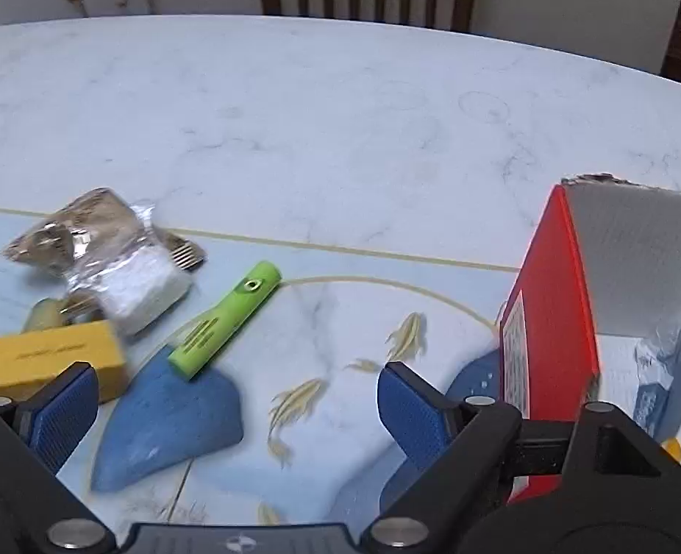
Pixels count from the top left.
The camera is separated from the spot at pixel (24, 454) by 7 cm.
Of the spot at pixel (321, 72) and the spot at pixel (581, 180), the one farther from the camera is the spot at pixel (321, 72).
Looking through the camera, the spot at pixel (435, 363) is about 29 cm away.
The spot at pixel (20, 360) is at a depth of 23 cm.
Of the two, the spot at pixel (610, 282) and the spot at pixel (9, 354), the one nearest the camera is the spot at pixel (9, 354).
